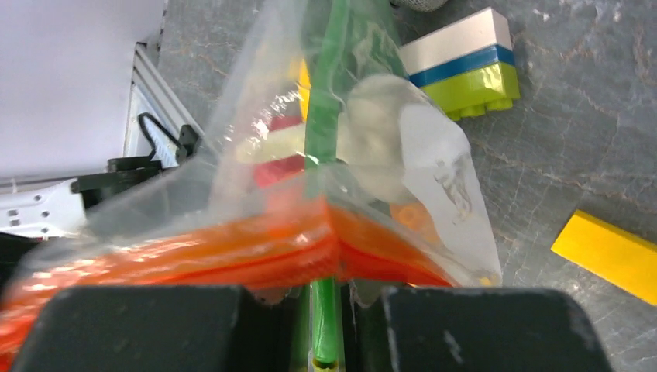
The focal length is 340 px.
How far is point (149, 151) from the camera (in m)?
0.601
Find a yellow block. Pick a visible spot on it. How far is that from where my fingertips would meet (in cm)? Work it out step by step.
Where the fingertips would meet: pixel (323, 224), depth: about 15.0 cm
Yellow block: pixel (611, 256), depth: about 17.4 cm
Ahead = object depth - fingertip depth = 17.4 - 15.0 = 2.4 cm
Right of the fingertips: about 15.1 cm
Down from the fingertips: about 1.9 cm
Straight-line distance = sqrt(ahead^2 + right^2 + down^2) = sqrt(2.4^2 + 15.1^2 + 1.9^2) = 15.4 cm
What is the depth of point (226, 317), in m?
0.033
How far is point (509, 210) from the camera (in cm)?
21.5
